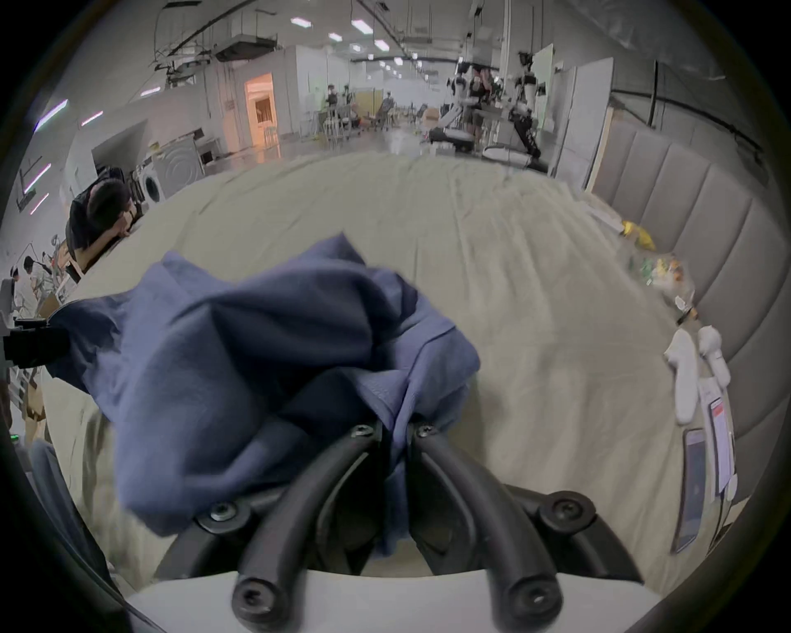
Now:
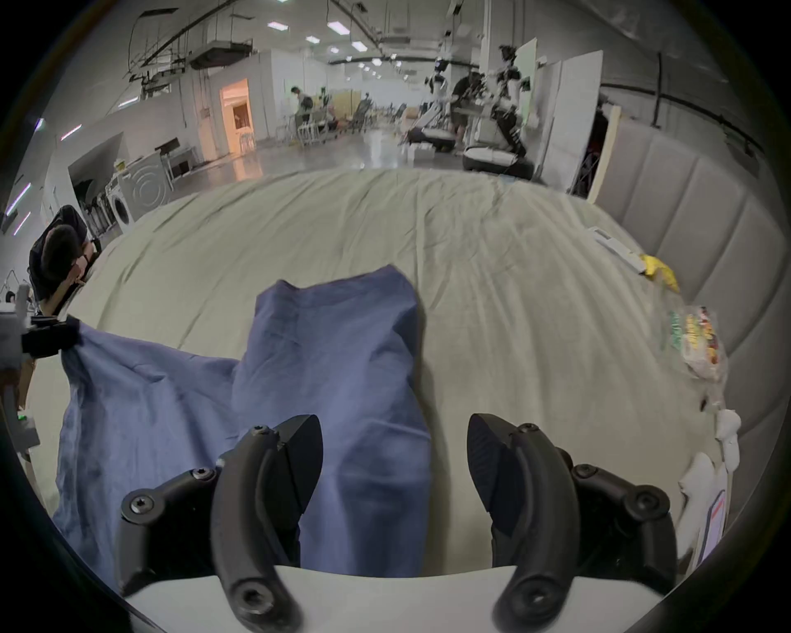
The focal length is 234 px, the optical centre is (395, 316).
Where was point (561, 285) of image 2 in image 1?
[548, 222]
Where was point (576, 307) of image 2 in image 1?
[559, 232]
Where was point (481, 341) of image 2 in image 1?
[495, 233]
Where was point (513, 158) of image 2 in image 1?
[528, 159]
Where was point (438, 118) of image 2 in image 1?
[458, 119]
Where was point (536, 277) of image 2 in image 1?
[531, 216]
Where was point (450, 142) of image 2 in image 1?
[469, 143]
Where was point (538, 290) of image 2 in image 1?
[532, 221]
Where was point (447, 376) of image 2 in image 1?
[477, 242]
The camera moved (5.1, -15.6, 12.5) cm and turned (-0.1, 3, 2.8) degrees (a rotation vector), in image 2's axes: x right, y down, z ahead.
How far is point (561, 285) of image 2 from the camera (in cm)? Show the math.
Match in image 1: (548, 222)
Lens distortion: too large to triangulate
Depth by eye ≈ 25.6 cm
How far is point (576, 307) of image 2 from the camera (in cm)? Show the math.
Match in image 1: (559, 232)
Lens distortion: too large to triangulate
Depth by eye ≈ 23.1 cm
